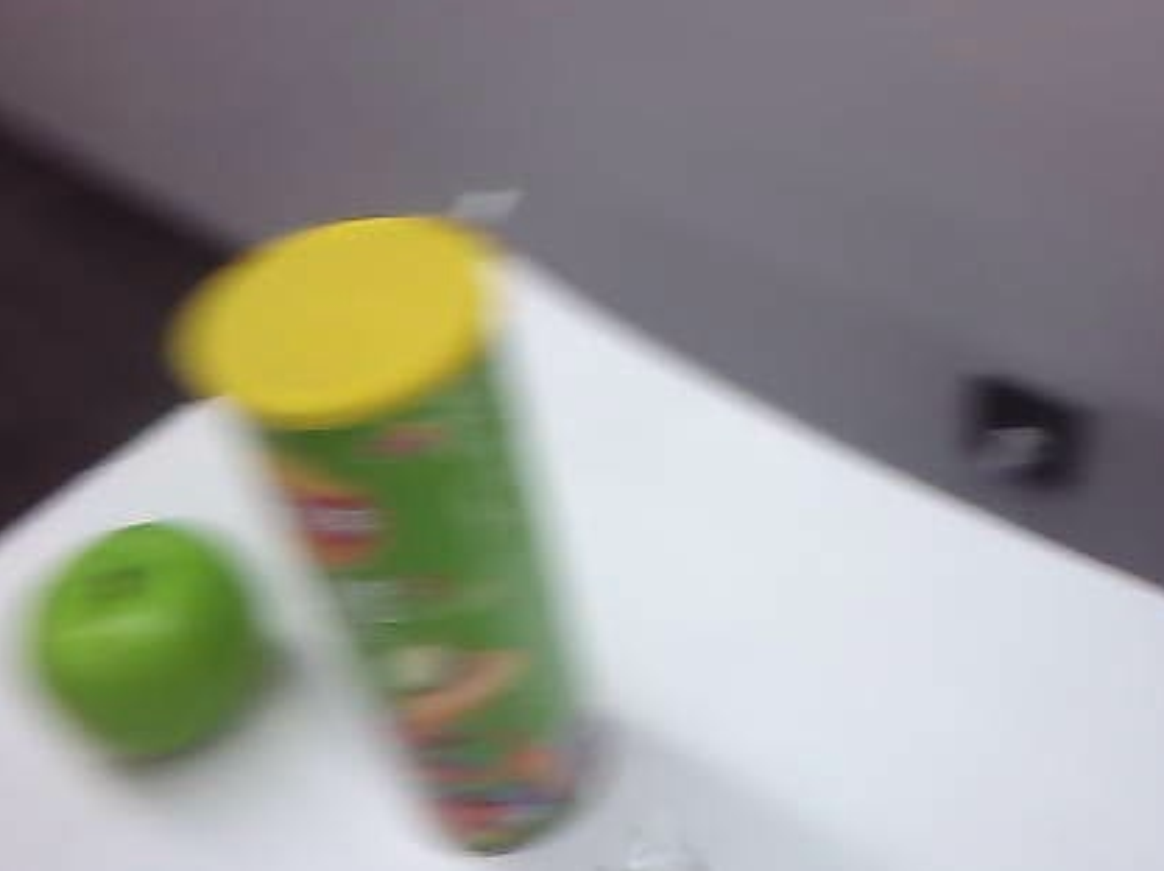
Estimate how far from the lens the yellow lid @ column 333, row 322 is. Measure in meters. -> 0.303 m from the camera.
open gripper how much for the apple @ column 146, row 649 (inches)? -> Around 3.0 in, I'd say.
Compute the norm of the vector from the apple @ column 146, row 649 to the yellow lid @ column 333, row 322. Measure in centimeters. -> Roughly 18.2 cm in a straight line.
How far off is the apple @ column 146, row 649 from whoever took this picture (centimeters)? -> Maybe 42.2 cm.
